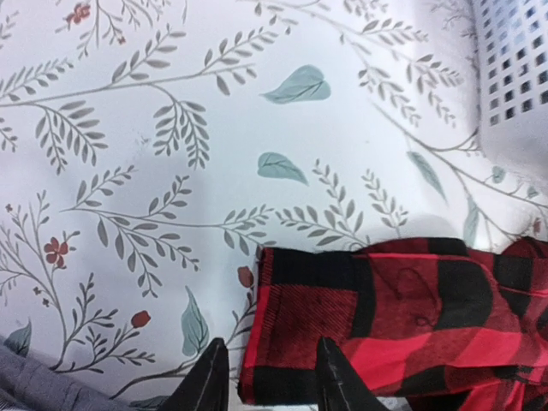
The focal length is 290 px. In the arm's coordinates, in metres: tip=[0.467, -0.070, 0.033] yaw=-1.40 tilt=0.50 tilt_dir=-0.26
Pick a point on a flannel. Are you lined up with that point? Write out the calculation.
Flannel: at (438, 321)
Where the gripper would land: (262, 328)
Offset right in the image ≈ 0.075 m
Offset up in the image ≈ -0.001 m
Image right, in the arm's axes = (cos(yaw), sin(yaw)) = (cos(-1.40), sin(-1.40)) = (0.170, -0.985)
Image up, in the arm's axes = (-sin(yaw), cos(yaw)) = (0.985, 0.170)
Move = offset right × image right + offset up × image up = 0.075 × (0.170, -0.985) + (-0.001) × (0.985, 0.170) = (0.012, -0.074) m
Goal = tip + move = (0.467, -0.070) + (0.012, -0.074) = (0.479, -0.144) m
Distance to move = √(0.012² + (-0.074)²) = 0.075 m
Lined up (within 0.02 m)? 0.075 ≥ 0.02, so no
